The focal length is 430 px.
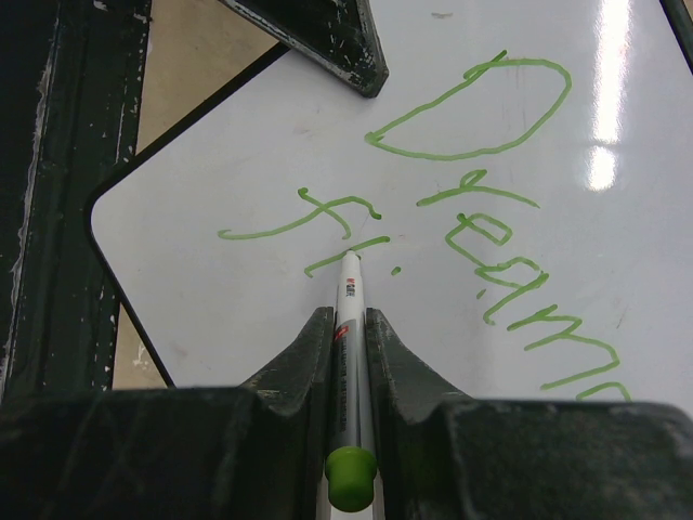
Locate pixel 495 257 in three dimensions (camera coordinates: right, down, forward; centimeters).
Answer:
(5.6, -0.4, 17.0)

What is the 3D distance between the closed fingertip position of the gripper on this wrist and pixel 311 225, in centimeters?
6.2

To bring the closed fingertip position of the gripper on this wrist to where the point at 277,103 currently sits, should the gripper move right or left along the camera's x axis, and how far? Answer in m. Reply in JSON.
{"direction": "left", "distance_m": 0.033}

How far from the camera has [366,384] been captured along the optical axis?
0.103 meters

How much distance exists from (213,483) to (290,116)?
0.178 m

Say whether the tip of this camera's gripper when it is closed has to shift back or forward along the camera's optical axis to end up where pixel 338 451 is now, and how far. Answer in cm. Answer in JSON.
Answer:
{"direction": "back", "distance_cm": 6.5}

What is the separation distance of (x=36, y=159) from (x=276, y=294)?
0.747 feet

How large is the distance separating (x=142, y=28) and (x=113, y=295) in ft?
0.699

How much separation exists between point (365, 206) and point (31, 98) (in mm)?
287

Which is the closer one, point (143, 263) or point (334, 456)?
point (334, 456)

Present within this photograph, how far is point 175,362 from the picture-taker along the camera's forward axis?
0.815 feet

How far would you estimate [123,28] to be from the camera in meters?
0.332

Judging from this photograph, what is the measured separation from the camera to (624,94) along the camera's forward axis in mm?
149

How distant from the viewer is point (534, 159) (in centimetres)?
16.0

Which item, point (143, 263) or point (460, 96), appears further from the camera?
point (143, 263)

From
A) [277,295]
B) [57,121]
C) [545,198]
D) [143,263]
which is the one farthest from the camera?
[57,121]

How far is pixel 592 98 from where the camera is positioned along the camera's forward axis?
5.98 inches

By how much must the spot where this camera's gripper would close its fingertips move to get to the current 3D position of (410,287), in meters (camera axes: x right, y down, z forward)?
(0.026, -0.009, 0.036)

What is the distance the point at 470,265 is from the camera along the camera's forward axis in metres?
0.174

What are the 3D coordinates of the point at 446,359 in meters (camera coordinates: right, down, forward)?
(0.040, 0.040, 0.186)

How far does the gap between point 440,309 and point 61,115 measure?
0.312 meters

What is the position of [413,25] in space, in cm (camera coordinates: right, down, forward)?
(2.3, -9.4, 16.4)

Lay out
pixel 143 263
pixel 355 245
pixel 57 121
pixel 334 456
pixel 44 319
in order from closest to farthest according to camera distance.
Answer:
pixel 334 456 → pixel 355 245 → pixel 143 263 → pixel 44 319 → pixel 57 121

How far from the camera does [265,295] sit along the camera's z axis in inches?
8.43

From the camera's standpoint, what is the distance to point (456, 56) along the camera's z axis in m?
0.162

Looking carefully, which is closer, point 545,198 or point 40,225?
point 545,198

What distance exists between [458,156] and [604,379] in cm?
10.6
